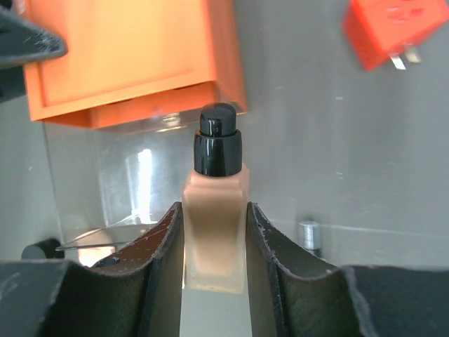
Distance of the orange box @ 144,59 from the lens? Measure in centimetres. About 20 centimetres.
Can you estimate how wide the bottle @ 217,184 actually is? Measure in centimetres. About 3 centimetres.
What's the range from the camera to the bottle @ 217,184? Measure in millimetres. About 131 millimetres.
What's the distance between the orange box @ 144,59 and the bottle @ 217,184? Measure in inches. About 5 inches.
